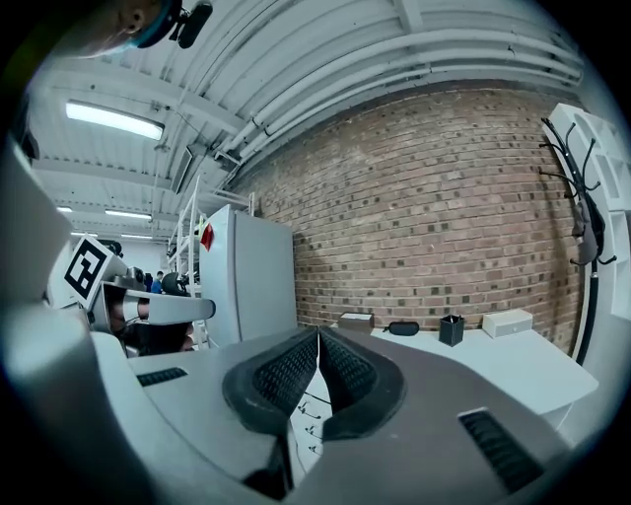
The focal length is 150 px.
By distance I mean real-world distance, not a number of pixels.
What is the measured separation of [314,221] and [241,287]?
28.01 inches

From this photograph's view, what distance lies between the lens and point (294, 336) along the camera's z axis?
9.4 cm

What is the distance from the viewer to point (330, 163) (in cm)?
109.6

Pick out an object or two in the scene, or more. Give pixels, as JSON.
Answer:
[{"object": "desk", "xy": [531, 370]}]

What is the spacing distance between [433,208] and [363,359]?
3.160 ft

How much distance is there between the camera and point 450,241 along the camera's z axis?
2.181ft

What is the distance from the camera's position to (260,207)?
60.71 inches

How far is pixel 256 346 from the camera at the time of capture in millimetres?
72

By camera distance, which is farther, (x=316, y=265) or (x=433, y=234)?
(x=316, y=265)

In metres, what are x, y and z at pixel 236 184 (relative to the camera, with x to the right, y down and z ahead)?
(-1.232, -1.023, 1.951)

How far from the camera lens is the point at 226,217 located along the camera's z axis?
0.723 meters

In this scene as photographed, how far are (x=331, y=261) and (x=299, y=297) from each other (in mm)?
423

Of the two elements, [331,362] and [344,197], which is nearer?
[331,362]

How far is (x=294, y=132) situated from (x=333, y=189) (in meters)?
0.937

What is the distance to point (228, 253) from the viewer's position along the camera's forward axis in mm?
709

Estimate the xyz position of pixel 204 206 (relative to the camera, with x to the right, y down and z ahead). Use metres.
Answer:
(-1.179, -0.483, 1.286)

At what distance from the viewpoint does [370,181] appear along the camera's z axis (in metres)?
0.924
